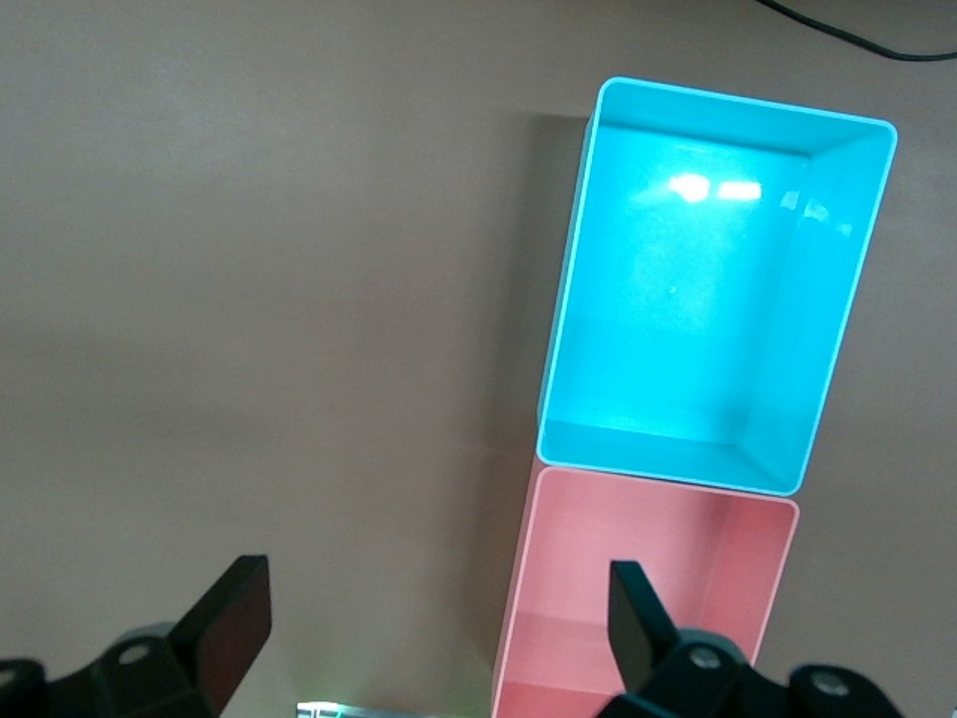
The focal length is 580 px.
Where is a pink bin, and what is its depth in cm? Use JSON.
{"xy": [709, 546], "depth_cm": 63.2}
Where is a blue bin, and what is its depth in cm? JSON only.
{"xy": [725, 213], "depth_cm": 56.4}
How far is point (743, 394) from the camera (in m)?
0.60
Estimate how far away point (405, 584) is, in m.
0.64
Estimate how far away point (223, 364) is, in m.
0.59
